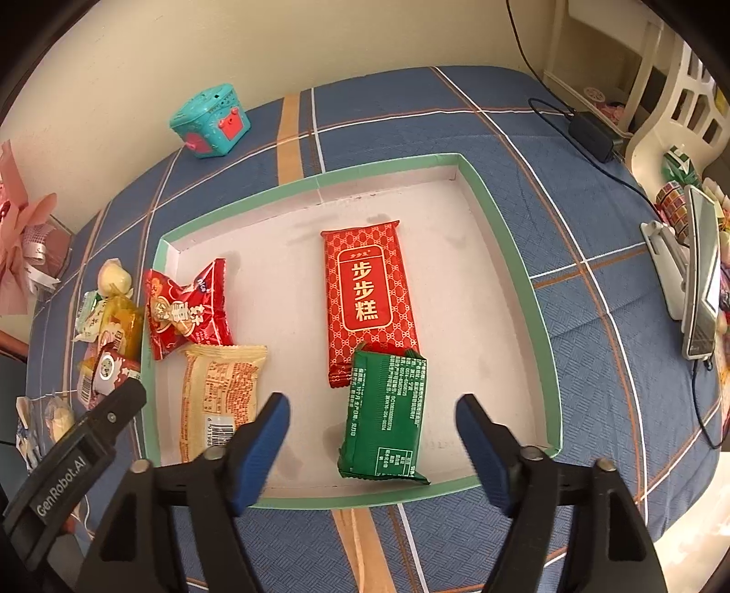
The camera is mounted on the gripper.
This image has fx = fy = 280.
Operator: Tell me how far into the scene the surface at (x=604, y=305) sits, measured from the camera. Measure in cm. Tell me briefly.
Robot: The depth is 16.9 cm.
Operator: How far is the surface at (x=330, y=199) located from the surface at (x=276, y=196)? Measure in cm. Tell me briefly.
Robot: That's roughly 4.7 cm.
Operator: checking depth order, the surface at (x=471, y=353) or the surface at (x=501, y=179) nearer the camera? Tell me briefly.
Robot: The surface at (x=471, y=353).
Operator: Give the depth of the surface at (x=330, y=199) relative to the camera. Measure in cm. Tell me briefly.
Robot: Somewhere near 22.5 cm.
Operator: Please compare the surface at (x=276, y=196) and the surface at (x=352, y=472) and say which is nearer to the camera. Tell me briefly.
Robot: Pretty sure it's the surface at (x=352, y=472).
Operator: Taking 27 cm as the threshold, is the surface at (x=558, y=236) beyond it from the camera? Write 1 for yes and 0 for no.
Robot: 0
